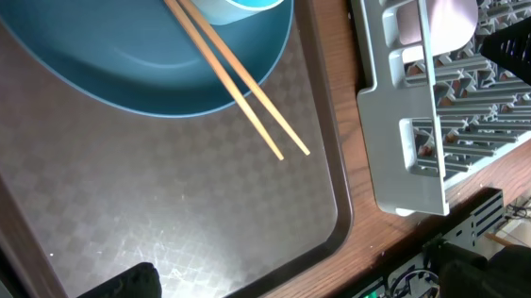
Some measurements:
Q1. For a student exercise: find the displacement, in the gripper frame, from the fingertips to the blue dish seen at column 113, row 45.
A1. 14.3 cm to the left / 5.5 cm up / 18.4 cm forward

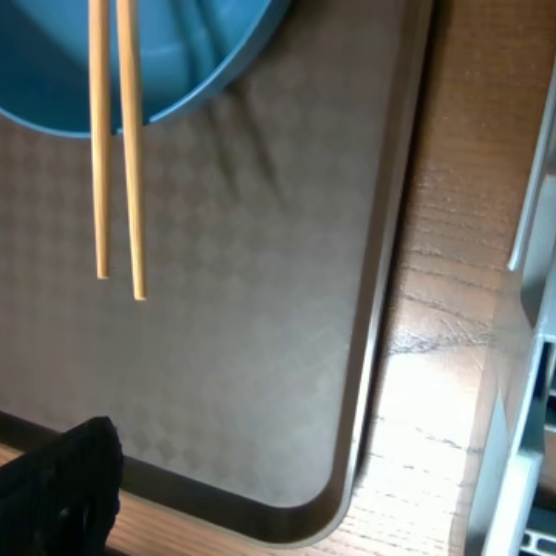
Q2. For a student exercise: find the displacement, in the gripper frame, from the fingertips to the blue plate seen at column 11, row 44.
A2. 16.6 cm to the left / 7.3 cm up / 19.2 cm forward

